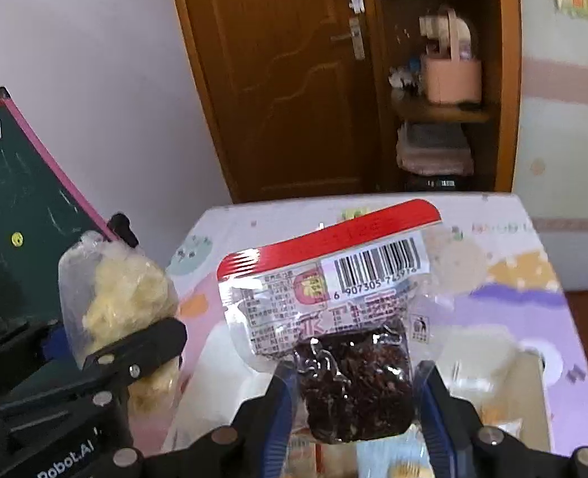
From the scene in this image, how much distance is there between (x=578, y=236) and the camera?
2.941 feet

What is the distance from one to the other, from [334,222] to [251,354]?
0.49 meters

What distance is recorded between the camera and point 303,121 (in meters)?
1.58

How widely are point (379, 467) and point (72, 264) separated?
0.24 meters

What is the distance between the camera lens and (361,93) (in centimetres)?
142.8

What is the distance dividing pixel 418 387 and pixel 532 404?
203mm

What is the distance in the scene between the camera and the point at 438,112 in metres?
0.91

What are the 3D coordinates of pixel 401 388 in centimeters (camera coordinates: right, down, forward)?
(3.3, 4.6, 9.6)

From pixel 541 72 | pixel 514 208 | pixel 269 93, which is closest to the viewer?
pixel 514 208

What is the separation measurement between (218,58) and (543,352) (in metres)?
1.68

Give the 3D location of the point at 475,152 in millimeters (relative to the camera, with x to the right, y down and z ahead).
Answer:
(623, -324, 1065)

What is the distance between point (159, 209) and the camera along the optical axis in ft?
4.46

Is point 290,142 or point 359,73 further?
point 290,142

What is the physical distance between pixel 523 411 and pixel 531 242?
322 millimetres

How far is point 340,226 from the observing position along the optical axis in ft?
0.41

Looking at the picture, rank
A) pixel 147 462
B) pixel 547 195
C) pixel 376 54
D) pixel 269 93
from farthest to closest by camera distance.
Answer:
pixel 269 93 → pixel 376 54 → pixel 547 195 → pixel 147 462

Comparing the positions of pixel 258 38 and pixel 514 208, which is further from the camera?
pixel 258 38

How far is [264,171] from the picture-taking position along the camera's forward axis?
1797 mm

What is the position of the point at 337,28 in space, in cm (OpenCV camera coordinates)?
(14.2, -91.4, 127.1)

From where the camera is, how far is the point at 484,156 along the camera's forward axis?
963mm

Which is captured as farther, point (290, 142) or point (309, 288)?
point (290, 142)

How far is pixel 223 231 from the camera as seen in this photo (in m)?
0.67

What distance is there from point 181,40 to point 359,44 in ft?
2.74
